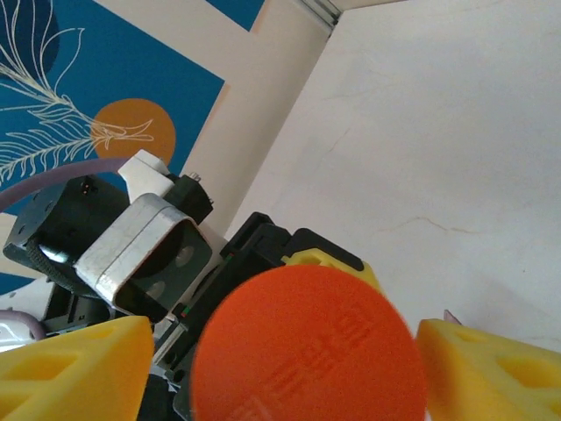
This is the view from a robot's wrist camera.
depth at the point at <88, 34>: 0.58m.
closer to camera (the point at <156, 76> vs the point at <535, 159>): The point at <535, 159>.
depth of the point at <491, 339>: 0.08m.
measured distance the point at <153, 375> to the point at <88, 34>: 0.58m.
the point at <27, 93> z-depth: 0.58m.
